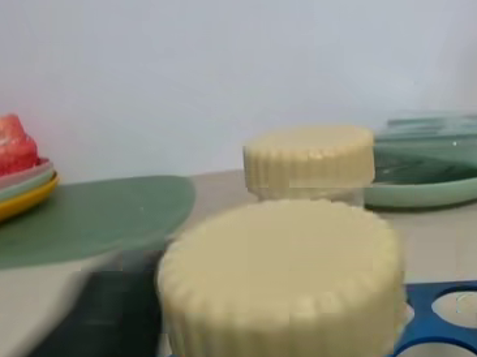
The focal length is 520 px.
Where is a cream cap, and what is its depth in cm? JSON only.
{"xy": [282, 293], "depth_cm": 6.6}
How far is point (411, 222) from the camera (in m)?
0.388
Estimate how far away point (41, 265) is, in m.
0.378
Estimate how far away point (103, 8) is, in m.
0.522
